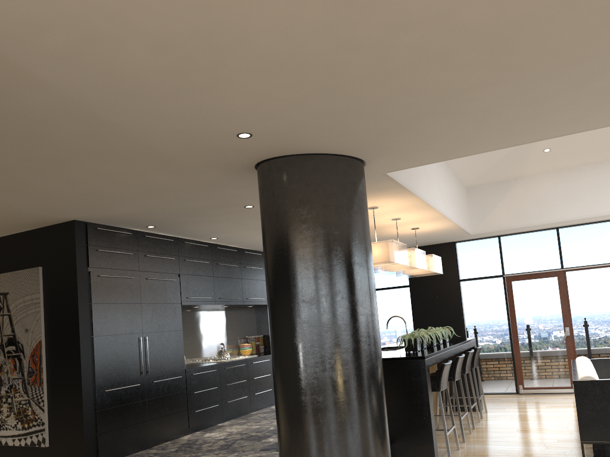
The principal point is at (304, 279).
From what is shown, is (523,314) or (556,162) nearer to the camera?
(556,162)

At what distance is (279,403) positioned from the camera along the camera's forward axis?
389 cm

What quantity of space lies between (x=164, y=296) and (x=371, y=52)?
181 inches

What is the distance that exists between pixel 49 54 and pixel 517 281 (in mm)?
8239

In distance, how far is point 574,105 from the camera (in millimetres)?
3411

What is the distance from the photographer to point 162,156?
147 inches

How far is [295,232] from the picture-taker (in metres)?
3.89

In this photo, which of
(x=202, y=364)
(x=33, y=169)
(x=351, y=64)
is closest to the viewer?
(x=351, y=64)

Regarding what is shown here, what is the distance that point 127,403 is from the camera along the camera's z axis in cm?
573

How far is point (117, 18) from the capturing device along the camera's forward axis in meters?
2.09

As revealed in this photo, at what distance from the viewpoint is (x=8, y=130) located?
3.08 meters

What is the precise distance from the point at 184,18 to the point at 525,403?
7599 millimetres

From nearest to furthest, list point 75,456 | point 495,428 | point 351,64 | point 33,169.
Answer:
point 351,64, point 33,169, point 75,456, point 495,428

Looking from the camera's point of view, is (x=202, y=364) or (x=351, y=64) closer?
(x=351, y=64)

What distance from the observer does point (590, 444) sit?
539cm

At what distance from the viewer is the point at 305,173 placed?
393cm

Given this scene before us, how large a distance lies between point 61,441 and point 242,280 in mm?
3507

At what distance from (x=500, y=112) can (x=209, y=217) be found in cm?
337

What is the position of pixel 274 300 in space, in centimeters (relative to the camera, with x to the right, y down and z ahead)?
(-23, 16, 393)

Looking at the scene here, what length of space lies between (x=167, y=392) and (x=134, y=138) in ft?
12.3

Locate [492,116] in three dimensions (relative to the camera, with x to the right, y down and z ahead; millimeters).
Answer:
(1252, -1080, 3503)

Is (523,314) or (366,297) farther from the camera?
(523,314)

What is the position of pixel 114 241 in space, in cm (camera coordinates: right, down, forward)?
(-211, -42, 582)
